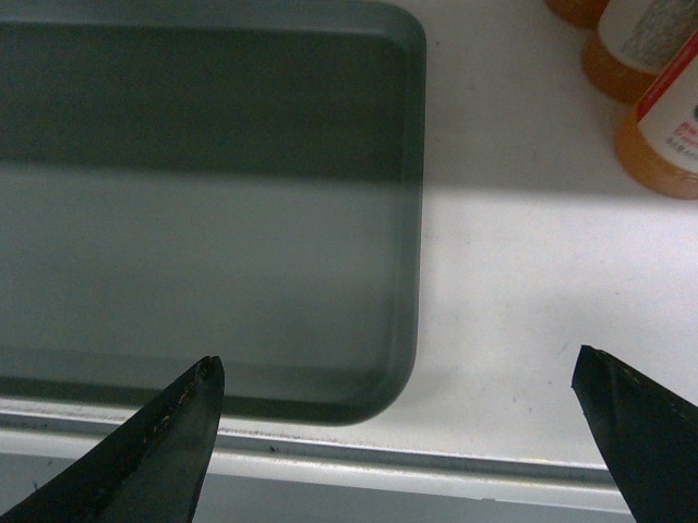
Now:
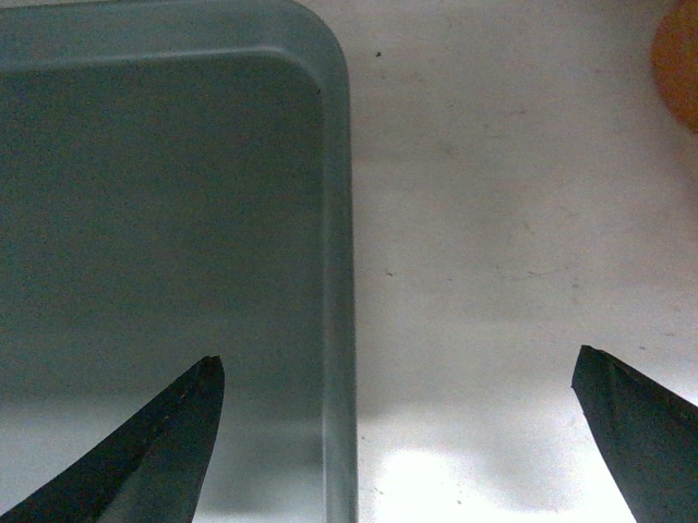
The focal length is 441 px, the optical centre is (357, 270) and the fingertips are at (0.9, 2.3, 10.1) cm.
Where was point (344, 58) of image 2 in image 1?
[425, 38]
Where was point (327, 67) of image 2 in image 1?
[413, 42]
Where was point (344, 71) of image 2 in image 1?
[424, 45]
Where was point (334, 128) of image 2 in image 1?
[414, 78]
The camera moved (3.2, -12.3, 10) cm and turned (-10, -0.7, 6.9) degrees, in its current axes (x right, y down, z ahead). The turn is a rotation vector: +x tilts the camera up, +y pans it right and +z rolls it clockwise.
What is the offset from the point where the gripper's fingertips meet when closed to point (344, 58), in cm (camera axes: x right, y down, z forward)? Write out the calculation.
Same point in image 1: (425, 38)
Lens distortion: small
Without the rotation = (425, 38) rotated by (10, 0.7, -6.9) degrees = (402, -80)
Disparity in y = -80 - 58 = -138 px
Pixels from centre = -80 - 270 = -350 px
Depth = (focal length · move down - pixels from centre · move ahead) / disparity = (441 · (-12.3) - (-350) · 10) / (-138) = (-5424.3 - (-3500)) / (-138) = -1924.3 / (-138) = 13.9 cm
Right of the camera = (x - centre x) · depth / focal length = (344 - 357) · 13.9 / 441 = -0.4 cm
Down from the camera = (y - centre y) · depth / focal length = (58 - 270) · 13.9 / 441 = -6.7 cm
From the fingertips = (right, down, depth) - fingertips = (-0.4, -6.7, 13.9) - (0.9, 2.3, 10.1) = (-1.3, -9.0, 3.8) cm
Between the fingers? no
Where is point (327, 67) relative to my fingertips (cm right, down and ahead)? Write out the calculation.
Same point in image 1: (413, 42)
Lens distortion: small
Without the rotation = (413, 42) rotated by (10, 0.7, -6.9) degrees = (389, -73)
Disparity in y = -73 - 67 = -140 px
Pixels from centre = -73 - 270 = -343 px
Depth = (focal length · move down - pixels from centre · move ahead) / disparity = (441 · (-12.3) - (-343) · 10) / (-140) = (-5424.3 - (-3430)) / (-140) = -1994.3 / (-140) = 14.2 cm
Right of the camera = (x - centre x) · depth / focal length = (327 - 357) · 14.2 / 441 = -1.0 cm
Down from the camera = (y - centre y) · depth / focal length = (67 - 270) · 14.2 / 441 = -6.5 cm
From the fingertips = (right, down, depth) - fingertips = (-1.0, -6.5, 14.2) - (0.9, 2.3, 10.1) = (-1.9, -8.8, 4.1) cm
Between the fingers? no
